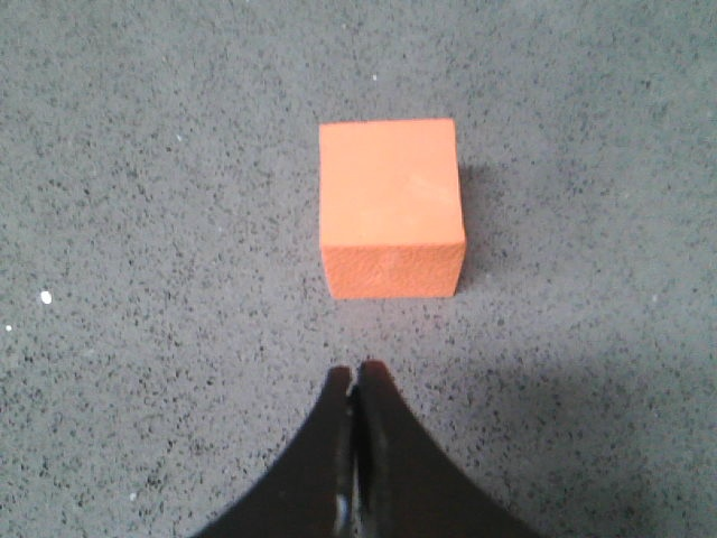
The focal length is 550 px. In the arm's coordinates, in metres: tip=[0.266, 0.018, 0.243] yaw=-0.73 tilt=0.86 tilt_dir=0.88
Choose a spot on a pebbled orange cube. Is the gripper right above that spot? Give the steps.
Pebbled orange cube: at (392, 213)
Going straight down, the gripper lands at: (384, 484)
Gap right in the image ≈ 0.008 m
Gap up in the image ≈ 0.093 m
Image right, in the arm's axes = (cos(yaw), sin(yaw)) = (cos(-0.73), sin(-0.73)) = (0.745, -0.667)
Image up, in the arm's axes = (-sin(yaw), cos(yaw)) = (0.667, 0.745)
Move = gap right · image right + gap up · image up = 0.008 · (0.745, -0.667) + 0.093 · (0.667, 0.745) = (0.068, 0.064) m
Target = tip + move = (0.266, 0.018) + (0.068, 0.064) = (0.334, 0.082) m
Length of the move = √(0.068² + 0.064²) = 0.093 m
Lined up (within 0.02 m)? 0.093 ≥ 0.02, so no
